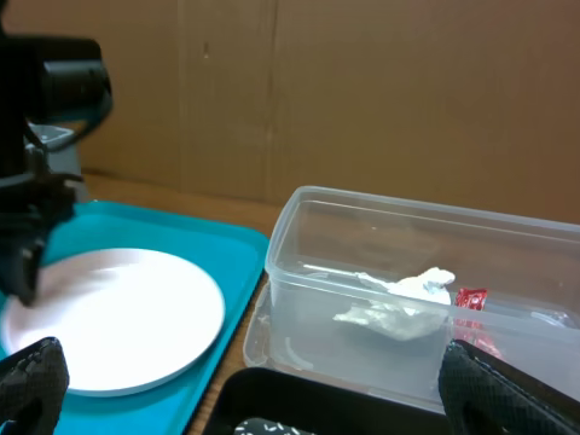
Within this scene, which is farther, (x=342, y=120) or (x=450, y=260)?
(x=342, y=120)

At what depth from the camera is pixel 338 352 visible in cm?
31.2

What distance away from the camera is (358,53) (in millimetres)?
535

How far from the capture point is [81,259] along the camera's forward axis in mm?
400

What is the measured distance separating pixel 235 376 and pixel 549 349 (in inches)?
8.05

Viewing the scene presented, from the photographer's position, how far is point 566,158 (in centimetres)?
54.3

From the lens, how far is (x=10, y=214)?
26.6 centimetres

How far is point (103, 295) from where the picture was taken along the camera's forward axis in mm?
376

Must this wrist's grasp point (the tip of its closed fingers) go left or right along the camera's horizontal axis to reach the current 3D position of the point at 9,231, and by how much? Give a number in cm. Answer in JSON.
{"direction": "left", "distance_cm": 19.9}

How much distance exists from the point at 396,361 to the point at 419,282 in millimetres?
138

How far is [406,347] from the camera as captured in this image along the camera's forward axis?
0.954ft

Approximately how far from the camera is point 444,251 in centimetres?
44.7

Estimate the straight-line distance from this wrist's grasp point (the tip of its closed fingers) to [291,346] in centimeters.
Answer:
25.1

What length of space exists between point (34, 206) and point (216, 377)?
0.197m

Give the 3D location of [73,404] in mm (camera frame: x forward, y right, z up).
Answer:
(271, -159, -137)

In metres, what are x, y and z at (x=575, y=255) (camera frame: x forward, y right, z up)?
(0.413, 0.281, -0.037)

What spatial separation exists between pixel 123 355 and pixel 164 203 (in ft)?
1.099

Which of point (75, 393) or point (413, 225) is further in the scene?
point (413, 225)

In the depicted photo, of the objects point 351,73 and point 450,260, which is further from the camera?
point 351,73

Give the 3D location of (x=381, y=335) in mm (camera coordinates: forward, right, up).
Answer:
(292, 65, -85)

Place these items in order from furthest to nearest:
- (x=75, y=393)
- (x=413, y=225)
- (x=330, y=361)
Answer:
(x=413, y=225)
(x=330, y=361)
(x=75, y=393)

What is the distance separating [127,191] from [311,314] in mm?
461

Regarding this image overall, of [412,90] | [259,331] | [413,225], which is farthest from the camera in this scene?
[412,90]

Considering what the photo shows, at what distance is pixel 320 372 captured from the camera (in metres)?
0.326

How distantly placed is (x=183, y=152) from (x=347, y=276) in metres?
0.350

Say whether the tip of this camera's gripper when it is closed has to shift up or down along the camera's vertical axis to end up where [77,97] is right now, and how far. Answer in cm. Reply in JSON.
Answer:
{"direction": "up", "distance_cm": 12.8}

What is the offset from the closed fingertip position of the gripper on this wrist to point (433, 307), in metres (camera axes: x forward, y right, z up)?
(0.174, 0.103, -0.025)
